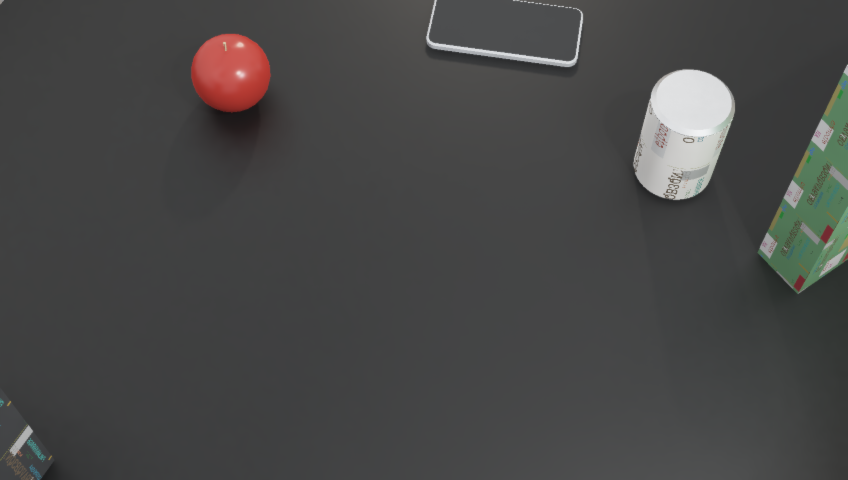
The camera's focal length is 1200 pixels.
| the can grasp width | 7.2 cm |
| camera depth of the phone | 122.8 cm |
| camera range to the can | 104.1 cm |
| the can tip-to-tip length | 12.3 cm |
